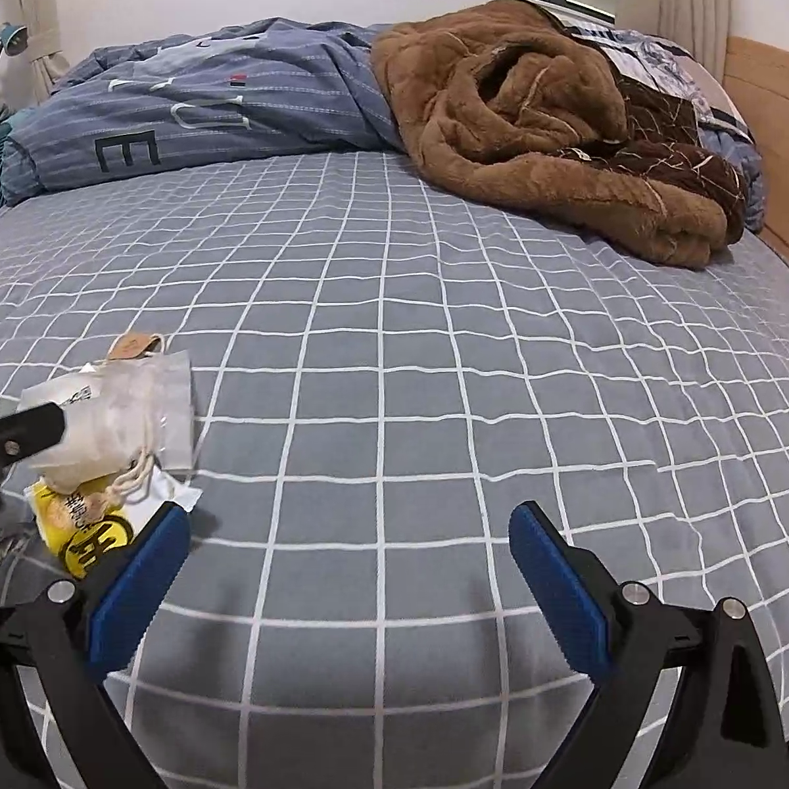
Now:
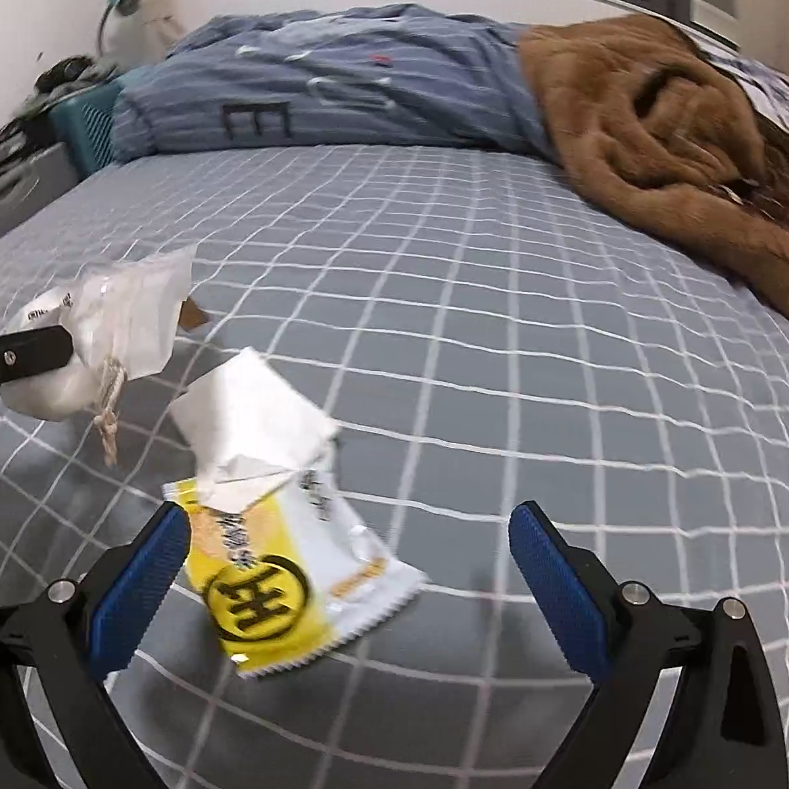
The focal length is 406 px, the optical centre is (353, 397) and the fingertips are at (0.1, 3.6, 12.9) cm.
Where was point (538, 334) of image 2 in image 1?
[336, 313]
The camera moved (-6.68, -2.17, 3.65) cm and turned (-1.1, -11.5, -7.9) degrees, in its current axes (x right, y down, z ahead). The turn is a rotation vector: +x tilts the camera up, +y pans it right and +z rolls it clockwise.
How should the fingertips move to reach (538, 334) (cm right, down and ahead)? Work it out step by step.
Match in image 1: (336, 313)
Lens distortion: too large to triangulate
Depth by eye ≈ 24.8 cm
Right of the camera ≈ 12.4 cm
Down from the camera ≈ -4.1 cm
Offset = (right, down, depth) − fingertips = (12.4, -4.1, 24.8) − (0.1, 3.6, 12.9) = (12.3, -7.7, 11.9) cm
Between the fingers? no
